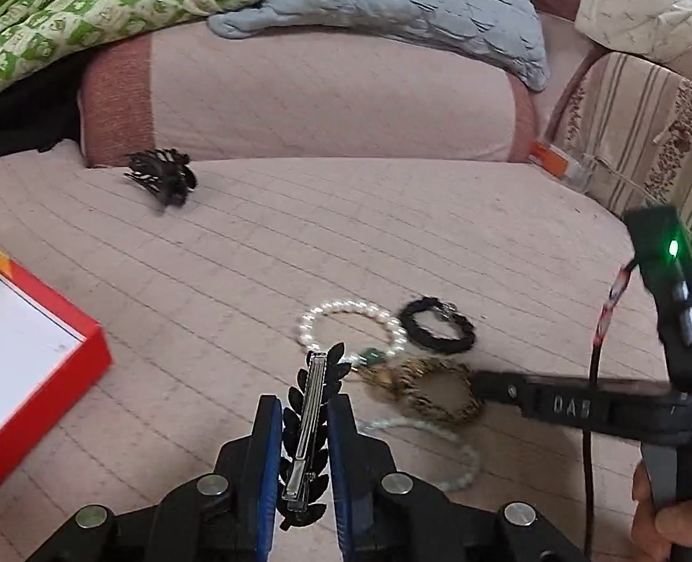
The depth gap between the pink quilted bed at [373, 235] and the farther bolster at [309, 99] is 5.2 in.
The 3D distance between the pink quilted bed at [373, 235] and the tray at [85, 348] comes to 10.7 in.
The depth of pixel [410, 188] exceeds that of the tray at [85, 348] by 12.7 in.
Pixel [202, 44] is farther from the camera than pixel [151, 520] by 14.3 in.
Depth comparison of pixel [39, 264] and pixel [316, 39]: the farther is pixel [316, 39].
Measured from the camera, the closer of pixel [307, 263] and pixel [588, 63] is pixel [307, 263].
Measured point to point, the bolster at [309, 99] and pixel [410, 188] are 7.4 in apart.
